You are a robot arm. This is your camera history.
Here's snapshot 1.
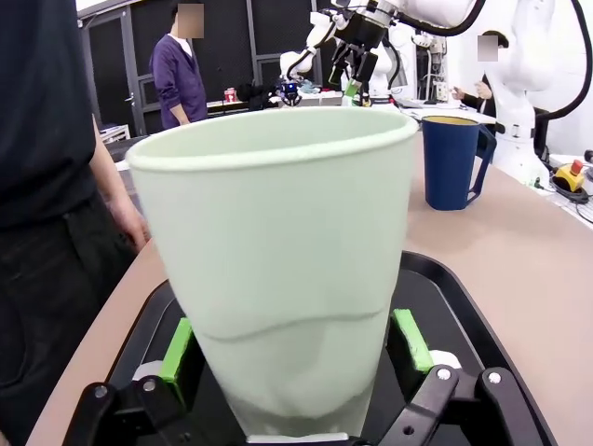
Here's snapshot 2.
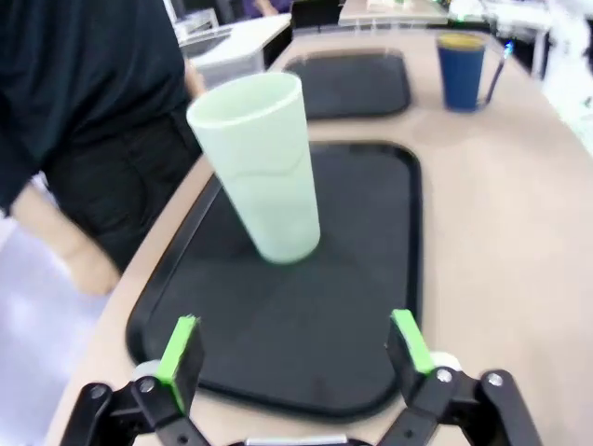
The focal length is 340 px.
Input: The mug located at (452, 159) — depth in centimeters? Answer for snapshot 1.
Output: ~38.2 cm
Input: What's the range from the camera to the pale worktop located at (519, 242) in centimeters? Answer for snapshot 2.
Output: ~28.0 cm
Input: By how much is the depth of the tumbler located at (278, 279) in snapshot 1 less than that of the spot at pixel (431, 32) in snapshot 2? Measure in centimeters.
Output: 74.6 cm
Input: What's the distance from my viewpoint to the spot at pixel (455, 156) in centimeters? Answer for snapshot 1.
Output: ~37.9 cm
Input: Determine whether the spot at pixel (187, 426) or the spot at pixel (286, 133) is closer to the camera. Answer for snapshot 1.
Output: The spot at pixel (187, 426)
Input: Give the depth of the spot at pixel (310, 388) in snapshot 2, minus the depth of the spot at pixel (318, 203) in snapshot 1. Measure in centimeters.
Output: 16.5 cm
